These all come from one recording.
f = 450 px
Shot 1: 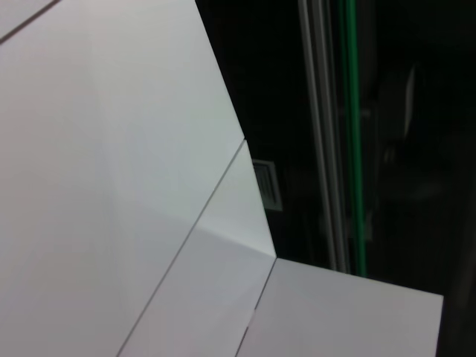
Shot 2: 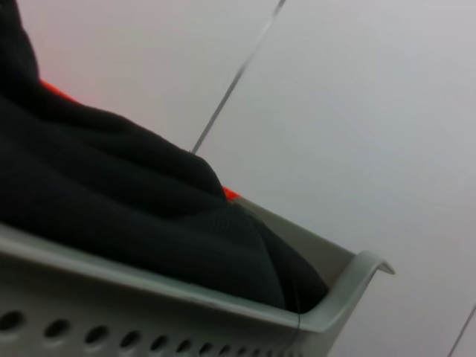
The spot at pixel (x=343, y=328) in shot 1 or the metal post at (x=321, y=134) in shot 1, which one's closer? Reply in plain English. The spot at pixel (x=343, y=328) in shot 1 is nearer the lens.
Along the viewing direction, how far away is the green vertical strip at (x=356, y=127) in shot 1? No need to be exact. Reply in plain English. Its depth is about 9 feet.
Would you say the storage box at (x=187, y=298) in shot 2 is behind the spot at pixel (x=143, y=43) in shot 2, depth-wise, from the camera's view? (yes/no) No.
